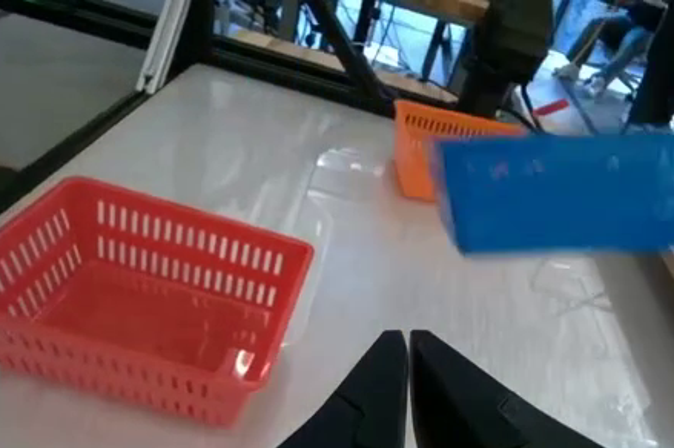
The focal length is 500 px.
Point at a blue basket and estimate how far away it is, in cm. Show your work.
Pixel: (630, 192)
Opposite edges: (598, 136), (603, 248)
Span in the image = √((603 − 598)² + (248 − 136)²) = 112 px
Actual span ≈ 5.0 cm
Depth = focal length × actual span / span in the image = 500 × 5.0 / 112 = 22.3 cm
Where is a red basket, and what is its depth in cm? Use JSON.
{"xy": [122, 296], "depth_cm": 30.5}
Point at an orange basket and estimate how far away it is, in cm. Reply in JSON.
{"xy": [422, 121], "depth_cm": 55.1}
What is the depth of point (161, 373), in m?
0.225
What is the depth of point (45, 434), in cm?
23.6
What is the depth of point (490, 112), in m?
0.623
